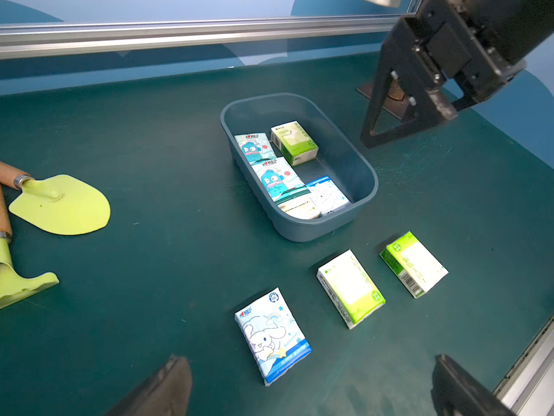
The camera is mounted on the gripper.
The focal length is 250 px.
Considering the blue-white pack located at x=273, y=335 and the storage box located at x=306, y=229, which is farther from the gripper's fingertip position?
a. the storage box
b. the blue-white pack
a
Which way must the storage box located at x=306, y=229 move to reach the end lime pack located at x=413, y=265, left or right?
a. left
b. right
b
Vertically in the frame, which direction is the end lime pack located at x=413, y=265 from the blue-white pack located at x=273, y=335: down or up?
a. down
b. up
b
